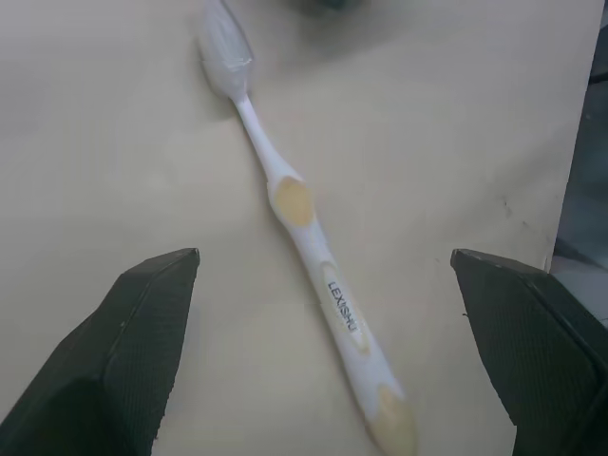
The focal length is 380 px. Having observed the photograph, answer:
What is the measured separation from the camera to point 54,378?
5.5 cm

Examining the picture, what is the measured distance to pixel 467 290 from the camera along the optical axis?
9.5 cm

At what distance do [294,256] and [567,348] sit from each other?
0.356 feet

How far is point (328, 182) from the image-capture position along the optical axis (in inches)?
6.72

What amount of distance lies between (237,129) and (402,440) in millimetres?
147

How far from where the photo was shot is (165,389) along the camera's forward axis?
7.6cm

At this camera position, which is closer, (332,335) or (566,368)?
(566,368)

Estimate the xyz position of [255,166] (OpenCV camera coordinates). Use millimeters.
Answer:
(-21, -27, 164)

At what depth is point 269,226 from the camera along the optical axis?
0.159 metres

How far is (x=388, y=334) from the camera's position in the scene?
160 mm

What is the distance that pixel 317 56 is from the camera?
0.616 ft

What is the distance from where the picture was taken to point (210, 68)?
0.170 meters

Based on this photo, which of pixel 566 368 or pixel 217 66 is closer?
pixel 566 368

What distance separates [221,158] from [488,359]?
0.125 m

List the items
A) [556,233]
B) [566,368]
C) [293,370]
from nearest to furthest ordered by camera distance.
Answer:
[566,368] → [293,370] → [556,233]

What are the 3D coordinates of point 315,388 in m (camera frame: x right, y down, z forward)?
(0.005, 0.063, 0.148)

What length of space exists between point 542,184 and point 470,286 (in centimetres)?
15.5

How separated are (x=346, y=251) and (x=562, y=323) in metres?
0.105

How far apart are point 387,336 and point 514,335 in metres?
0.089

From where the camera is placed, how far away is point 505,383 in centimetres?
7.7

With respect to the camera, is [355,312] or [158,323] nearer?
[158,323]

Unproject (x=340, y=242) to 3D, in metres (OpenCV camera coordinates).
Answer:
(0.016, 0.006, 0.165)

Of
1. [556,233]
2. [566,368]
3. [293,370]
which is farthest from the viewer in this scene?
[556,233]
